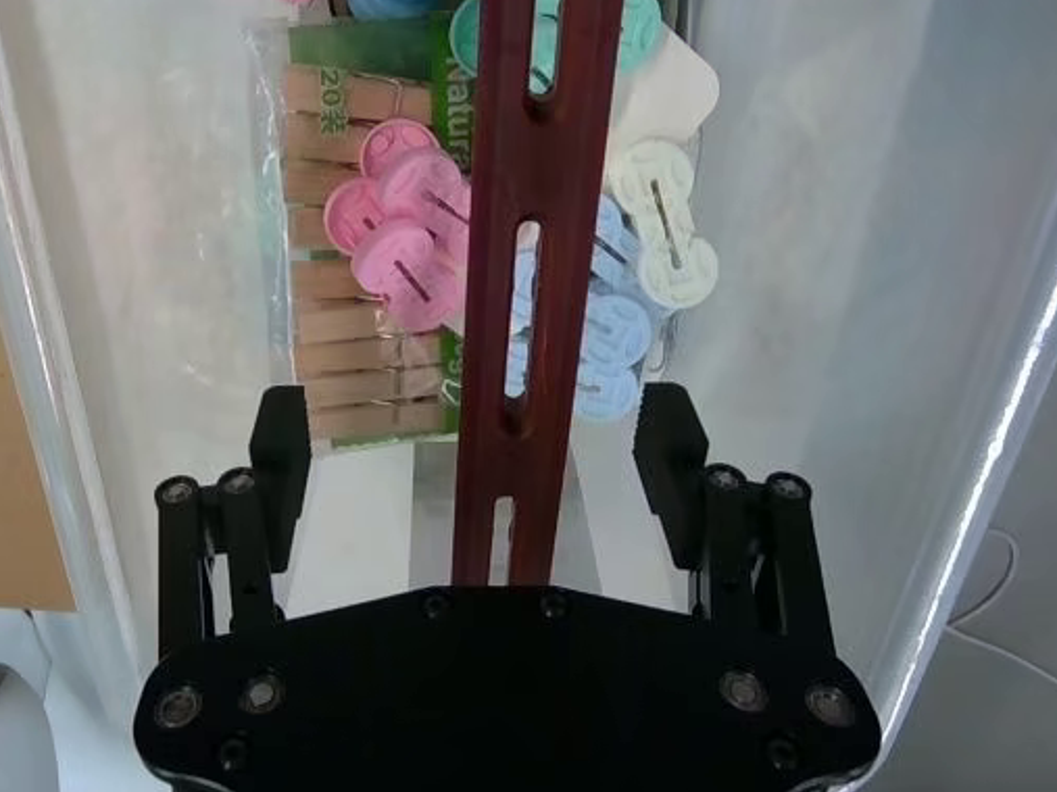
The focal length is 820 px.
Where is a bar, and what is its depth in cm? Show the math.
Location: (515, 140)
Edge pixels: (473, 201), (596, 209)
Size in the image = √((596 − 473)² + (209 − 201)²) = 123 px
True size ≈ 1.6 cm
Depth = focal length × true size ÷ size in the image = 820 × 1.6 ÷ 123 = 10.7 cm
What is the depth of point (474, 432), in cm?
12.8
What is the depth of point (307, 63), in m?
0.235
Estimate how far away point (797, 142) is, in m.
0.258
